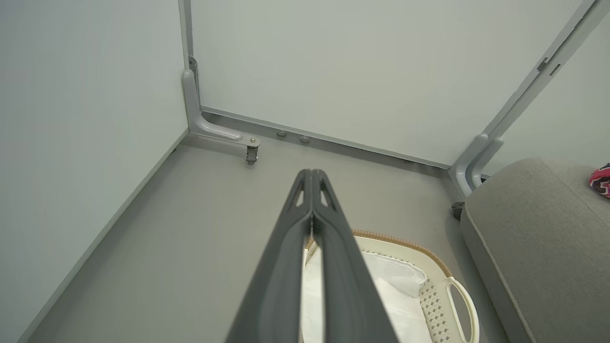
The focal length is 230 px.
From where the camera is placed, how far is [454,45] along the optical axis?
2.073 ft

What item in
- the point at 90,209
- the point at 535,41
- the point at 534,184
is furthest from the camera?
the point at 535,41

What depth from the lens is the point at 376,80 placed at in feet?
2.34

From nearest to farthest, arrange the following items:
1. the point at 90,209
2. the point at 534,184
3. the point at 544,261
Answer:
the point at 90,209, the point at 544,261, the point at 534,184

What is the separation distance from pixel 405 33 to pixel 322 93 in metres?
0.29

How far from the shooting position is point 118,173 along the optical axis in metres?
0.44

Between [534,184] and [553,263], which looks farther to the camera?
[534,184]

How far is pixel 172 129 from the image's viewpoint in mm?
619

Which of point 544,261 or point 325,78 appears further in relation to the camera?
point 325,78

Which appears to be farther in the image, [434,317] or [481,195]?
[481,195]

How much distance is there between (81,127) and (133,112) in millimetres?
127

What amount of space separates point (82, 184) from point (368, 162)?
2.837ft

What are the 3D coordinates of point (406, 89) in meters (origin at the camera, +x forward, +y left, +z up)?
(0.727, -0.318, 0.290)

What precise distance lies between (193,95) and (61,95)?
0.38 metres

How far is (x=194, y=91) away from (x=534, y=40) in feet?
3.19

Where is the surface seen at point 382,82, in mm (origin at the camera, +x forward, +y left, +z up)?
(716, -237, 309)

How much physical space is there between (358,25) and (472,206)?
611 millimetres

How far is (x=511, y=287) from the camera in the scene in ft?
1.63

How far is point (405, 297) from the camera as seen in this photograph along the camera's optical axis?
51.4 cm

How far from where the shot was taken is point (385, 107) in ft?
2.53

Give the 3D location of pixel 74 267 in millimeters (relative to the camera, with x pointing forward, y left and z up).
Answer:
(364, 397, -148)

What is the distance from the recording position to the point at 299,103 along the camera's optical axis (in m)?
0.78

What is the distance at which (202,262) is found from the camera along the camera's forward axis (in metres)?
0.53
